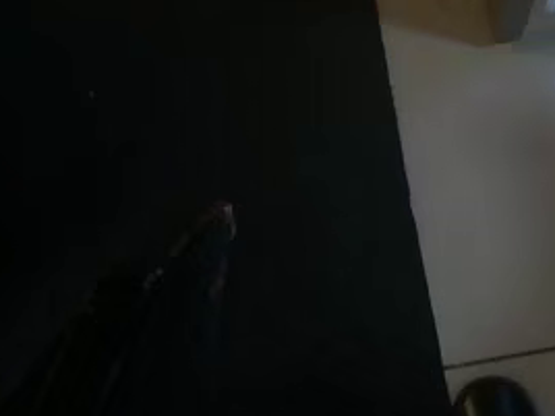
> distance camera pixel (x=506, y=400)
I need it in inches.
Roughly 23.8 inches
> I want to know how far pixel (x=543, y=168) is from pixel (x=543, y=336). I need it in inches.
Roughly 5.0 inches
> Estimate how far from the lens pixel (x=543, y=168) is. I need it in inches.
Roughly 24.3 inches
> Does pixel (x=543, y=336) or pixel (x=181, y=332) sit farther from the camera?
Pixel (x=543, y=336)
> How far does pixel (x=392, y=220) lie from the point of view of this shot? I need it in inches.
Roughly 25.4 inches
